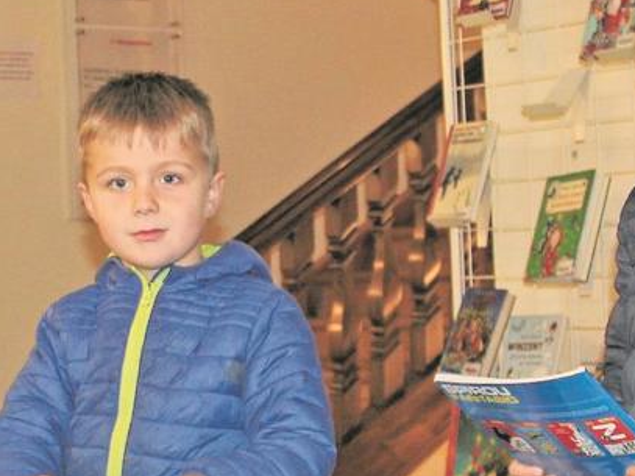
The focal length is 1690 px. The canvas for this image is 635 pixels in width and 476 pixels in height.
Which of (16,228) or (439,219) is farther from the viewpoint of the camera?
(16,228)

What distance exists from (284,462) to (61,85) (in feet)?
17.5

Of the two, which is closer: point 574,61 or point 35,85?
point 574,61

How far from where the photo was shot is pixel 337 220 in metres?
6.71

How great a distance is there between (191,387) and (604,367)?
513 mm

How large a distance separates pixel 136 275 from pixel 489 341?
180 centimetres

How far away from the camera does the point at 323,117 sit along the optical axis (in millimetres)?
7736

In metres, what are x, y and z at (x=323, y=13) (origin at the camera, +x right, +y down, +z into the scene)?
(0.03, -1.03, 7.76)

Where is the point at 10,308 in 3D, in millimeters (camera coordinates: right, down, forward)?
(-1249, 288, 7039)

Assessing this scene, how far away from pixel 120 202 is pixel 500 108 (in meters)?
2.24

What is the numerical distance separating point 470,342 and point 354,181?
2.89m

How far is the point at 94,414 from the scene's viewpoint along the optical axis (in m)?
2.12

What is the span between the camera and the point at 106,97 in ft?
7.09

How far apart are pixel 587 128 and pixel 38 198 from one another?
3615mm

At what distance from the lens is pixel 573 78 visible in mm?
3816

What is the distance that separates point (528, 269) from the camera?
3.79 m

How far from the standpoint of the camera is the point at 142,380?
209cm

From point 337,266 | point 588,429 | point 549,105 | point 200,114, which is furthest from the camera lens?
point 337,266

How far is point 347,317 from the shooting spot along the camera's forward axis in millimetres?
6347

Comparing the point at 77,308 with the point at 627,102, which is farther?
the point at 627,102

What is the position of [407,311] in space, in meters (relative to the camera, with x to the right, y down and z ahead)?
(0.34, 0.28, 6.34)

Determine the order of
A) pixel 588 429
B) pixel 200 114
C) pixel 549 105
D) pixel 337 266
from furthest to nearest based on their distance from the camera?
1. pixel 337 266
2. pixel 549 105
3. pixel 200 114
4. pixel 588 429

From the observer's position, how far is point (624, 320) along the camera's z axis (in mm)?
2022
